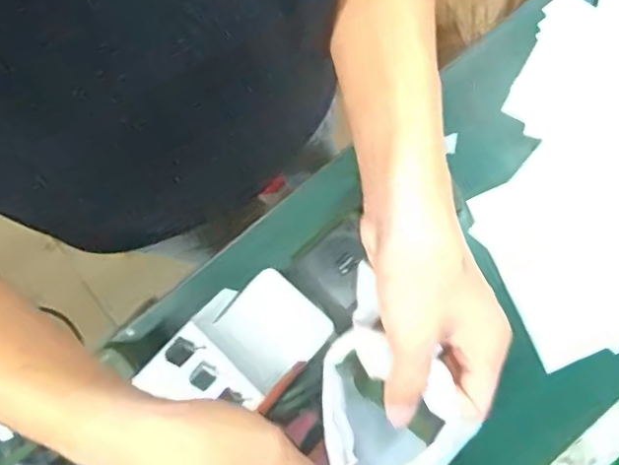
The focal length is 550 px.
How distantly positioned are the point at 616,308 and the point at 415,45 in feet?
1.496

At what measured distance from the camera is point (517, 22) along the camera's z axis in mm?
627

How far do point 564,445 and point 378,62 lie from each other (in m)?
0.459

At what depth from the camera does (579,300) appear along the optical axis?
24.30 inches

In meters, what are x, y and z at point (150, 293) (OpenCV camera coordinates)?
(-0.218, 0.083, 0.836)

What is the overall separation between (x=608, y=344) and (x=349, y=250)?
30.2 cm

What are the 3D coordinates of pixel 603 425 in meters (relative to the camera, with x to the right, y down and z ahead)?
(0.306, 0.199, 0.547)

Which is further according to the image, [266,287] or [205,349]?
[266,287]

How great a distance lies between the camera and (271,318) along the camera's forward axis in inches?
21.47

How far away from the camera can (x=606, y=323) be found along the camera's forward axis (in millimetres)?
588

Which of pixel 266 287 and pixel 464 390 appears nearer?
pixel 464 390

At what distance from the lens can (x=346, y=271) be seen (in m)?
0.569

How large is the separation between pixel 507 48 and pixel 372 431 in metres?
0.466

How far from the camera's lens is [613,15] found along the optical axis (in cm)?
65.3

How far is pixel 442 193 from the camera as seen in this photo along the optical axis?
0.295m

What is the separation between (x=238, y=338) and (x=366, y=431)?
0.175 meters

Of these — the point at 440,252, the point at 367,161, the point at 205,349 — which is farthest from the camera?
the point at 205,349

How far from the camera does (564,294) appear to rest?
24.79 inches

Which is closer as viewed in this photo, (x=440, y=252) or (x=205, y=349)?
(x=440, y=252)

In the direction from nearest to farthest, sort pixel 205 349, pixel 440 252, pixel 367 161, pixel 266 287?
pixel 440 252, pixel 367 161, pixel 205 349, pixel 266 287

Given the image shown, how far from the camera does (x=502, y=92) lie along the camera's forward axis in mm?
619

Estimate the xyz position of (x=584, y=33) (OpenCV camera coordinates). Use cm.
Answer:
(36.9, -26.7, 68.2)

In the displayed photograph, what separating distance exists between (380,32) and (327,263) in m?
0.304
